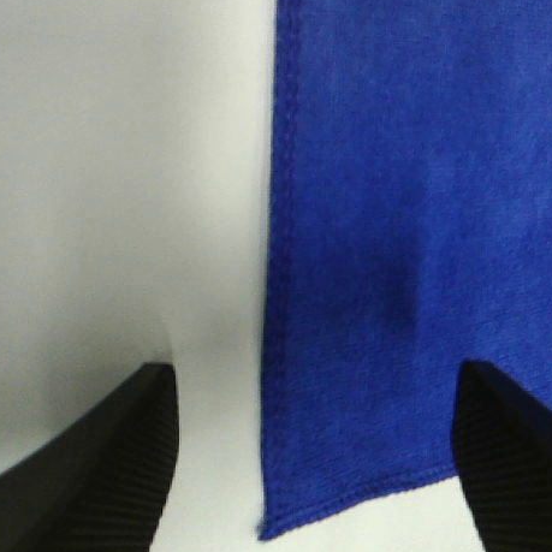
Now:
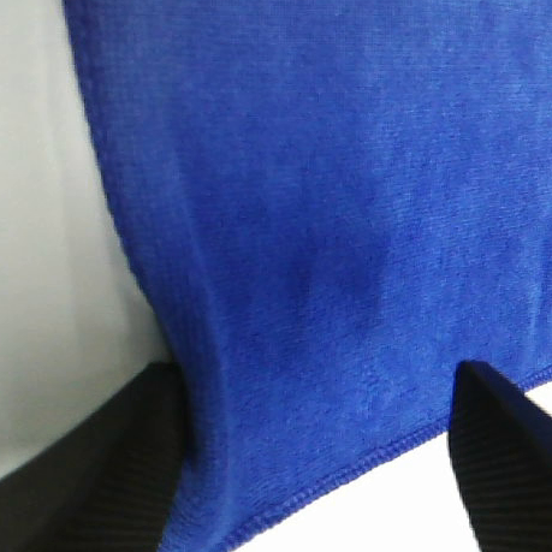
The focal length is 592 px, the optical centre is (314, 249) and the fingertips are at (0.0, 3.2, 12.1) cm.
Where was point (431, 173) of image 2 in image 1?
out of view
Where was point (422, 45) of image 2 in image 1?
out of view
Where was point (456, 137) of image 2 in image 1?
out of view
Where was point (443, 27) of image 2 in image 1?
out of view
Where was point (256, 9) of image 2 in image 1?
[429, 20]
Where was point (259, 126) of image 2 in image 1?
[423, 120]
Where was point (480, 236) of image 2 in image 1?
out of view
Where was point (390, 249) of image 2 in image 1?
[529, 244]
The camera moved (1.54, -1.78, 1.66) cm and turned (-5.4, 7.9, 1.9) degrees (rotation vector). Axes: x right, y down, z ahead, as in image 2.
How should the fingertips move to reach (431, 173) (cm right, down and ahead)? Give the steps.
Same point in image 1: out of view, so can't triangulate
Estimated depth ≈ 14.6 cm
Right of the camera = (x - centre x) * depth / focal length = (431 - 314) * 14.6 / 592 = 2.9 cm
Down from the camera = (y - centre y) * depth / focal length = (173 - 249) * 14.6 / 592 = -1.9 cm
From the fingertips = (right, down, depth) - fingertips = (2.9, -1.9, 14.6) - (0.0, 3.2, 12.1) = (2.9, -5.1, 2.5) cm
If I closed now, would that point be between the fingertips? no
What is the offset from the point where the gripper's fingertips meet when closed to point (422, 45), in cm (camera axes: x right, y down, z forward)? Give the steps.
Same point in image 1: out of view, so can't triangulate
Estimated depth ≈ 13.2 cm
Right of the camera = (x - centre x) * depth / focal length = (422 - 314) * 13.2 / 592 = 2.4 cm
Down from the camera = (y - centre y) * depth / focal length = (45 - 249) * 13.2 / 592 = -4.5 cm
From the fingertips = (right, down, depth) - fingertips = (2.4, -4.5, 13.2) - (0.0, 3.2, 12.1) = (2.4, -7.7, 1.1) cm
If I closed now, would that point be between the fingertips? no
